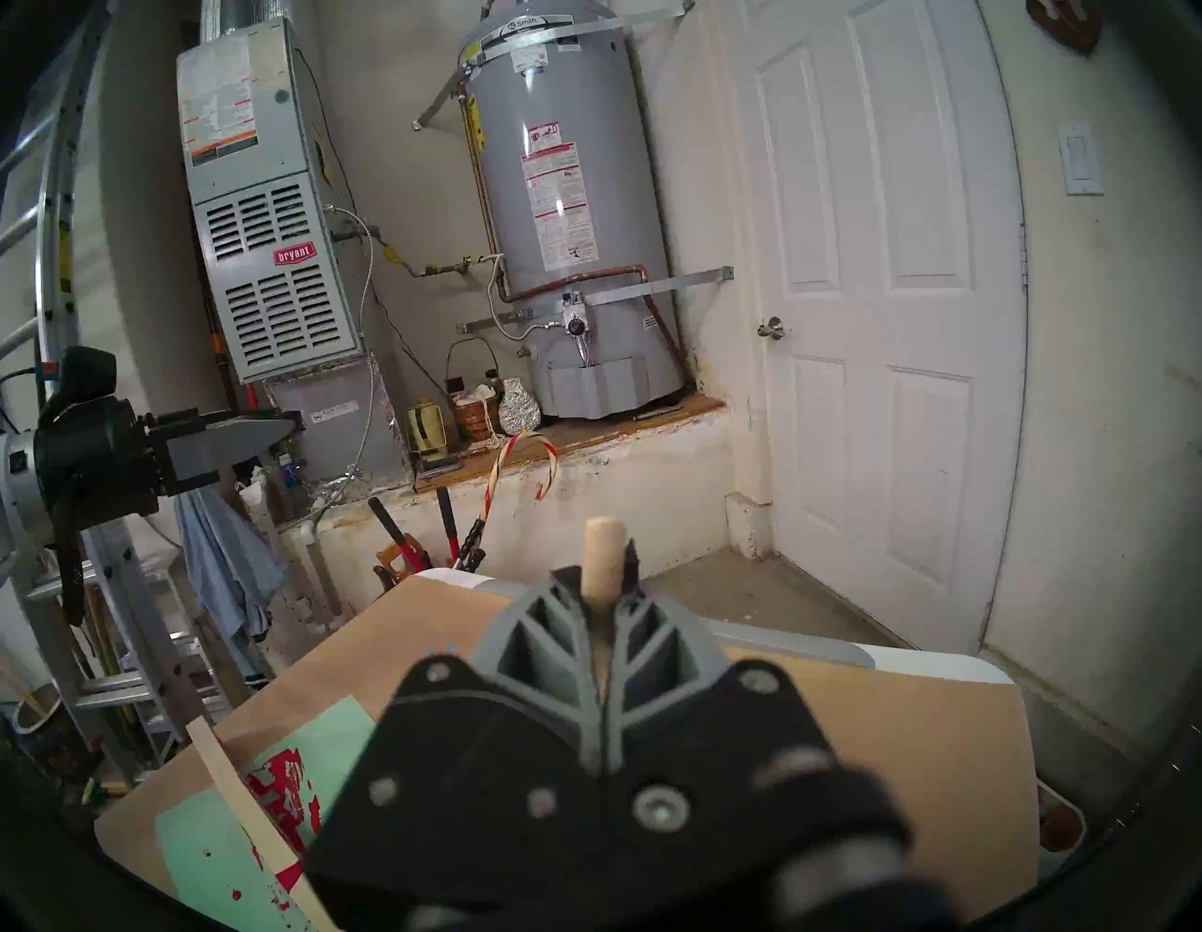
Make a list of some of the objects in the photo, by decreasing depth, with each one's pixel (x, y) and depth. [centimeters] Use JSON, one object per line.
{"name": "wicker basket", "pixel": [470, 416], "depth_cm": 169.6}
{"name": "gray water heater", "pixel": [555, 125], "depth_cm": 137.1}
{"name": "blue cloth", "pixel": [234, 574], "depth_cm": 101.2}
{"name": "white door", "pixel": [876, 135], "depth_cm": 85.0}
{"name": "wooden strip", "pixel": [276, 855], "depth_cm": 21.4}

